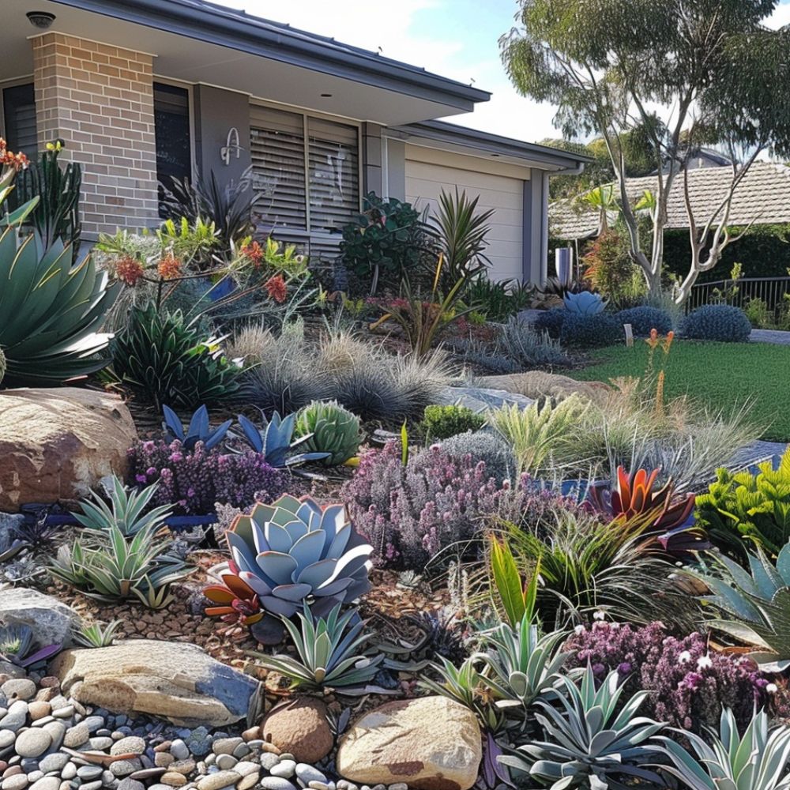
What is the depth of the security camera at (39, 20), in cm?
867.2
